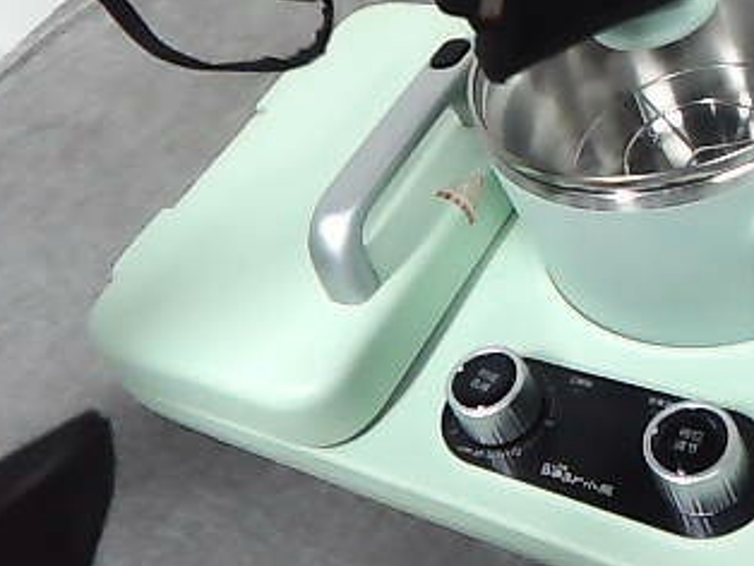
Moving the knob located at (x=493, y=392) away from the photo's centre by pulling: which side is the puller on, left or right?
Right
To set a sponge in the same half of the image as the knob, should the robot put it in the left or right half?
Right
